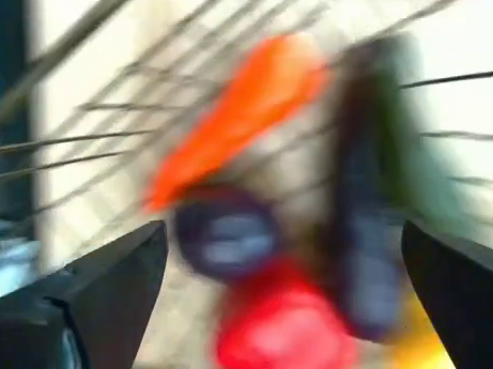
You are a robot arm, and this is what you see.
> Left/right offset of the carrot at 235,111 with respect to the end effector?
left: 2.0 centimeters
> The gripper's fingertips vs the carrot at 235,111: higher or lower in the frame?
lower
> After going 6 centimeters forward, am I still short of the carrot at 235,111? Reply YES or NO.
YES
